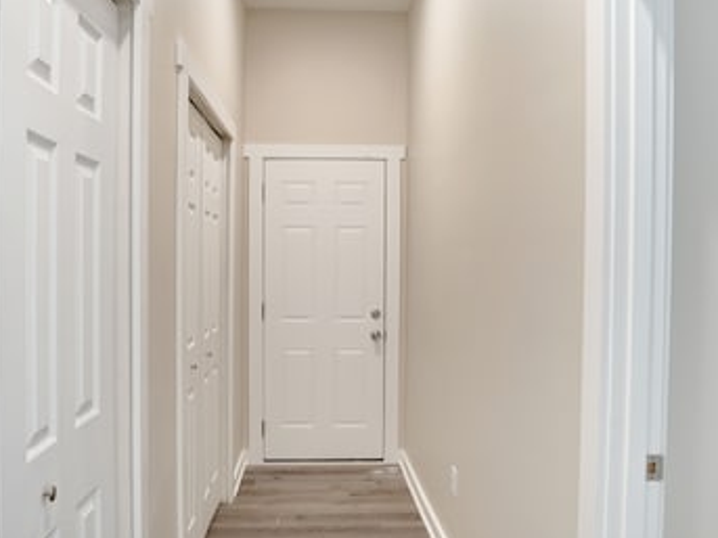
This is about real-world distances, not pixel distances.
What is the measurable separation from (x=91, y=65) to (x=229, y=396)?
2277mm

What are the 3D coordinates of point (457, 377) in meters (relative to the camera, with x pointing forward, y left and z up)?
(2.48, -0.40, -0.45)

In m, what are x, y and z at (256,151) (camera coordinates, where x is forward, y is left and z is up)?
(3.68, 0.66, 0.74)

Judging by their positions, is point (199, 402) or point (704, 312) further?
point (199, 402)

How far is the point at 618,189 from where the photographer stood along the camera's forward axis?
1.20 meters

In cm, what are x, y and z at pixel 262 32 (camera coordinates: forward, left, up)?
(370, 62, 150)

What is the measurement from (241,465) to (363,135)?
220 centimetres

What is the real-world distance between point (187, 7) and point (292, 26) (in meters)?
1.77

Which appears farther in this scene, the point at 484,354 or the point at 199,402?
the point at 199,402

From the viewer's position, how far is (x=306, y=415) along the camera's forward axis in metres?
3.77

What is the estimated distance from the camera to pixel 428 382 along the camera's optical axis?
3127 millimetres

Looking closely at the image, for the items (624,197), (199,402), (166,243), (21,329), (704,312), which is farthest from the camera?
(199,402)

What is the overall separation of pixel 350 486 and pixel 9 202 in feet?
9.45

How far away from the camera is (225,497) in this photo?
313 cm

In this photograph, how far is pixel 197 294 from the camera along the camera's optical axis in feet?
8.25

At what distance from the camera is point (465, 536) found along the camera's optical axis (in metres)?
2.30

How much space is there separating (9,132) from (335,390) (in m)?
3.05

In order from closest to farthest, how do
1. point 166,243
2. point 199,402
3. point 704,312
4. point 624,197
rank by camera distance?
point 624,197
point 704,312
point 166,243
point 199,402

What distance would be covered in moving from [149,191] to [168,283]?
36cm

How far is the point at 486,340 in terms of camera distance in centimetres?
205

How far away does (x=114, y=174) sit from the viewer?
4.63ft

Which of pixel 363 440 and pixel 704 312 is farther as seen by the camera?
pixel 363 440

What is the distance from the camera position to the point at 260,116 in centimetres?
370
